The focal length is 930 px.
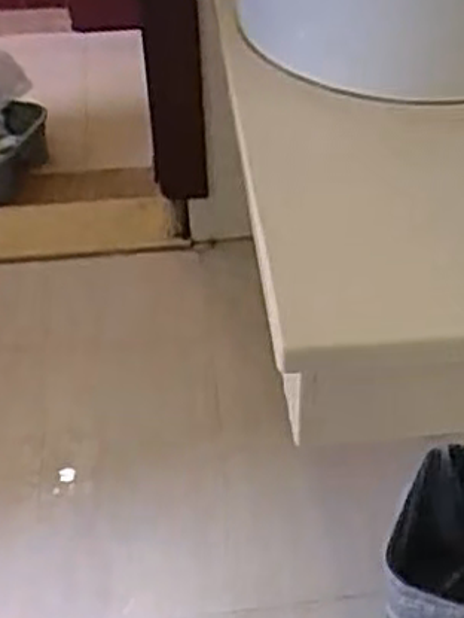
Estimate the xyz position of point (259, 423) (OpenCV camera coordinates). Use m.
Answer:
(0.047, 0.197, 1.577)

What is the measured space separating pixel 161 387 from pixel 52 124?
943mm

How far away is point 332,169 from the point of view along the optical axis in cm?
102.9

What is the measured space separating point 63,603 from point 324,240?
689mm

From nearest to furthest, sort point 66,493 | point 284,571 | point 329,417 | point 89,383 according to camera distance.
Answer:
1. point 329,417
2. point 284,571
3. point 66,493
4. point 89,383

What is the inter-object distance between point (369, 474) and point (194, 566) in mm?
310

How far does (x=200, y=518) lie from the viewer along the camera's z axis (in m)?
1.45

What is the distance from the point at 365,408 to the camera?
79.8cm

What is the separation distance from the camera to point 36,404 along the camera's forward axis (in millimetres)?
1640

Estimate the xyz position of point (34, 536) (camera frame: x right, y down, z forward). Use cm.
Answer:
(-30.4, 35.5, 144.9)

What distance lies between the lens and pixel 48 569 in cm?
140.0

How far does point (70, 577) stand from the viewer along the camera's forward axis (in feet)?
4.57

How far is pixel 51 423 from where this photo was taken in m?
1.62

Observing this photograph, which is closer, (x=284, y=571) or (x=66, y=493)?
(x=284, y=571)

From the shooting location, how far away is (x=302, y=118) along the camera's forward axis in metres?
1.03

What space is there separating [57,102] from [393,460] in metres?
1.38

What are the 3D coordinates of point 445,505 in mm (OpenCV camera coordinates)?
(282, 260, 1192)

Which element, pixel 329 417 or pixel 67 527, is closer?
pixel 329 417

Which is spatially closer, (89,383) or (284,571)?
(284,571)

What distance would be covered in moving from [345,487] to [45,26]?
5.521 feet

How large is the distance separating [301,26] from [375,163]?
29.7cm

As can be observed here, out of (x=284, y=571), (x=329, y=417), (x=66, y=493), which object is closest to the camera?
(x=329, y=417)

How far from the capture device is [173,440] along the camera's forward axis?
159.0 centimetres
